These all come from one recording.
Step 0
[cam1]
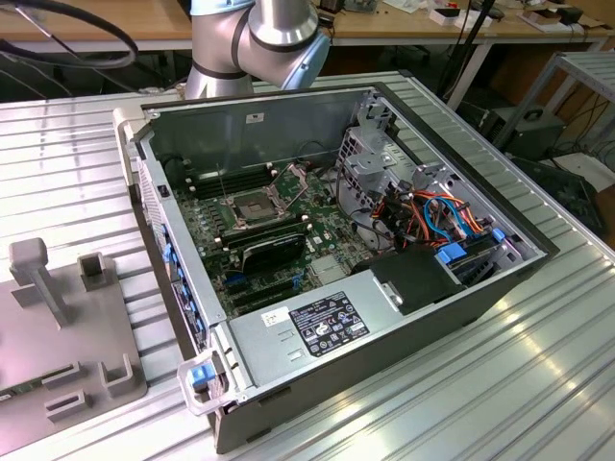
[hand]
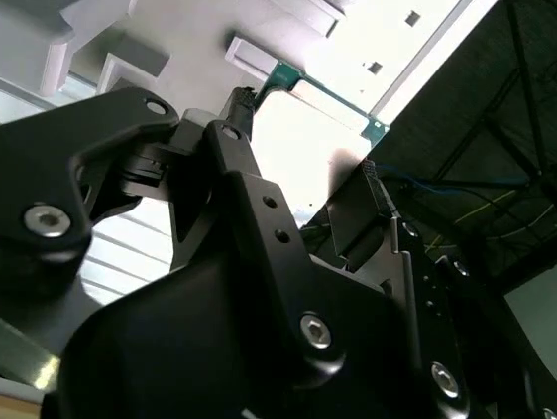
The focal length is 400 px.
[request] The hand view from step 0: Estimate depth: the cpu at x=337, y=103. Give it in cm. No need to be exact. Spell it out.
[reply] fourteen centimetres
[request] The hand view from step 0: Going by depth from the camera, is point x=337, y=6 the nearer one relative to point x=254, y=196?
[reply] no
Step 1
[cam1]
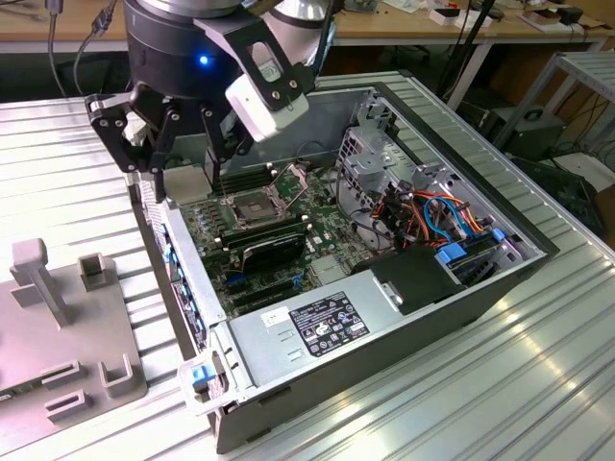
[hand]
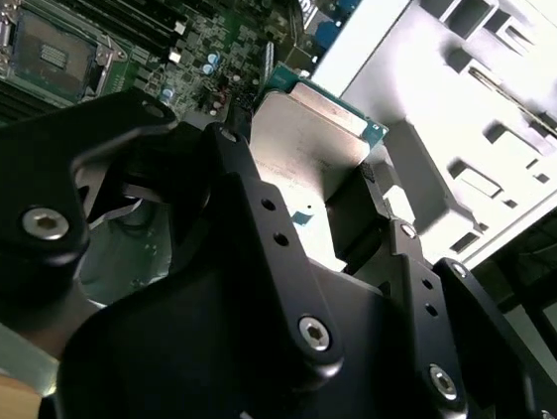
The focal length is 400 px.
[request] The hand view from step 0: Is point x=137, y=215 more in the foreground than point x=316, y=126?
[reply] no
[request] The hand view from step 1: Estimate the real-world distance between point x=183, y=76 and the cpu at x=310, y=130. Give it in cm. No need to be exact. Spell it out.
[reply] twenty-two centimetres
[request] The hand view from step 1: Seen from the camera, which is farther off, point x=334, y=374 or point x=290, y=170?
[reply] point x=290, y=170
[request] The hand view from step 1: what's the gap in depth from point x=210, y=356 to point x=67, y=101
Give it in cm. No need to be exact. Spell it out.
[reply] twenty-seven centimetres
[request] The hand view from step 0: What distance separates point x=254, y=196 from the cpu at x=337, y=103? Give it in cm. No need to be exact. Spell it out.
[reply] six centimetres
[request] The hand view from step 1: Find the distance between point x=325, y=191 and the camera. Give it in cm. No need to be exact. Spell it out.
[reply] sixteen centimetres
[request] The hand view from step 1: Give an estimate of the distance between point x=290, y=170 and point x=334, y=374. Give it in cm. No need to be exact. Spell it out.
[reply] nine centimetres
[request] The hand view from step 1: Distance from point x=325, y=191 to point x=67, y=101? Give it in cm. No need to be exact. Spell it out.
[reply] twenty-eight centimetres
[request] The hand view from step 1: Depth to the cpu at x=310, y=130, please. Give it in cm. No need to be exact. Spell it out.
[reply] fourteen centimetres
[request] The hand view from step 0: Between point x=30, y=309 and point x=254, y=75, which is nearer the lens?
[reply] point x=30, y=309
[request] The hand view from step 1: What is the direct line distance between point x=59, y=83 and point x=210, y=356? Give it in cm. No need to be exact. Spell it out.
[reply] thirty-four centimetres
